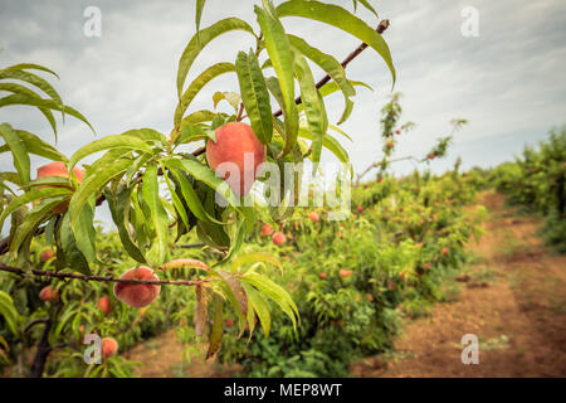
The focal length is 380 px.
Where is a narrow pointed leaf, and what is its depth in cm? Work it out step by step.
Position in the image: (203, 43)
Edge pixels: (177, 71), (237, 18)
Size in pixels = √((237 - 177)² + (71 - 18)²) = 80 px
Real size ≈ 8.0 cm
Depth = focal length · real size / size in pixels = 380 · 8.0 / 80 = 38.0 cm
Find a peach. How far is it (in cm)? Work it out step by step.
Position in the image: (235, 154)
Edge pixels: (229, 122), (244, 195)
Size in pixels = √((244 - 229)² + (195 - 122)²) = 75 px
Real size ≈ 7.9 cm
Depth = focal length · real size / size in pixels = 380 · 7.9 / 75 = 40.0 cm
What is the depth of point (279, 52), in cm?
33.8
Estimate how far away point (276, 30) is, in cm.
34.0
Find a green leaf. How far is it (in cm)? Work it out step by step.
Position in the image: (312, 107)
Edge pixels: (299, 54), (315, 168)
Size in pixels = √((315 - 299)² + (168 - 54)²) = 115 px
Real size ≈ 10.8 cm
Depth = focal length · real size / size in pixels = 380 · 10.8 / 115 = 35.7 cm
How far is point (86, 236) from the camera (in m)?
0.42
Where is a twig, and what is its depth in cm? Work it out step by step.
Position in the image: (344, 62)
Edge pixels: (276, 116), (388, 23)
Size in pixels = √((388 - 276)² + (116 - 23)²) = 146 px
Real size ≈ 15.0 cm
Depth = focal length · real size / size in pixels = 380 · 15.0 / 146 = 39.0 cm
